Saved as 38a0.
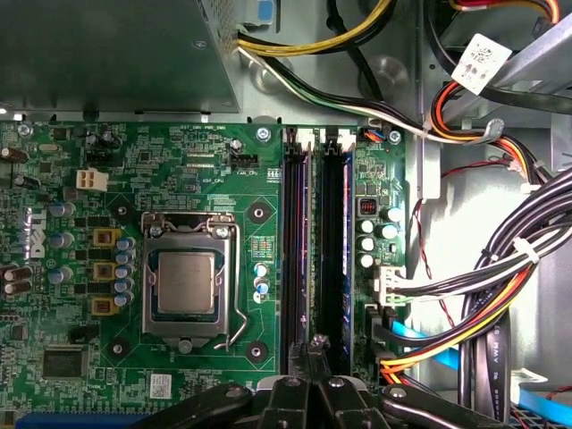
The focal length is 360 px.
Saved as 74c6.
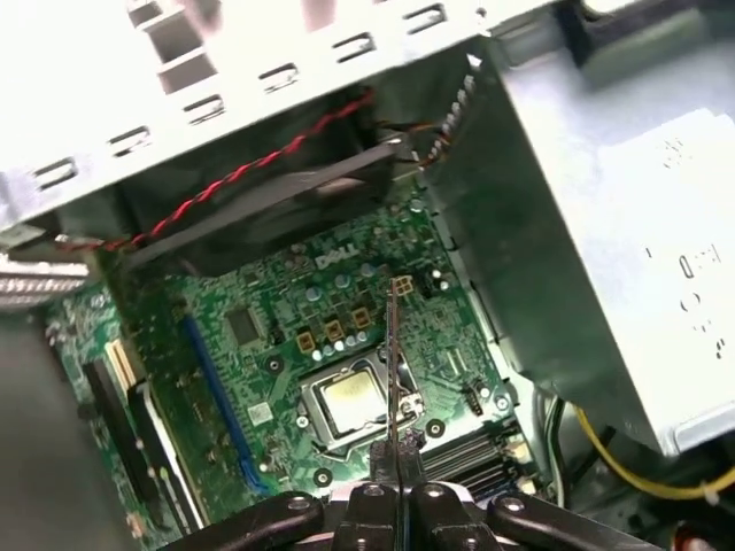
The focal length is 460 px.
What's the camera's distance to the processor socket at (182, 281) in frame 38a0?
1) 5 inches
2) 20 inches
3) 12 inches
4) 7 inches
4
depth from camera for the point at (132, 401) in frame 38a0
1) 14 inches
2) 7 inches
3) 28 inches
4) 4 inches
2
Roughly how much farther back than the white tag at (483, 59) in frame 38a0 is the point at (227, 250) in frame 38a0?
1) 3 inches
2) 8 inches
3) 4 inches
1
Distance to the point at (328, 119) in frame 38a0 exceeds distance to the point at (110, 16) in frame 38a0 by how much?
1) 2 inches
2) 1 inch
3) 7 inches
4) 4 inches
4
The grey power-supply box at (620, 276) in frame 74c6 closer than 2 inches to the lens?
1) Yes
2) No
2
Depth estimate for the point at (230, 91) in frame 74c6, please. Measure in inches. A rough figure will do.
5 inches.
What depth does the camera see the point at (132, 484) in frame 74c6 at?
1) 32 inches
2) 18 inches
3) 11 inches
3
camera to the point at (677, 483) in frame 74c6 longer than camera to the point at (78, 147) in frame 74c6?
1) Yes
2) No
1
